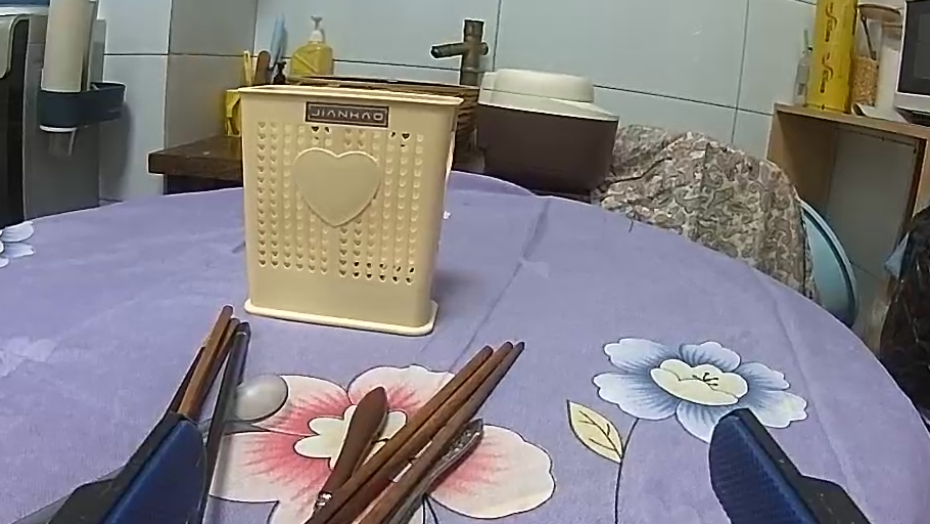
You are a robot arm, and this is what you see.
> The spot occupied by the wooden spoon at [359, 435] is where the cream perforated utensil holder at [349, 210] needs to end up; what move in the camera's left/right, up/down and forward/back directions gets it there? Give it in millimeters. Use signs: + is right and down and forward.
[22, 111, -111]
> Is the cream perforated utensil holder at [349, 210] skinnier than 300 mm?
Yes
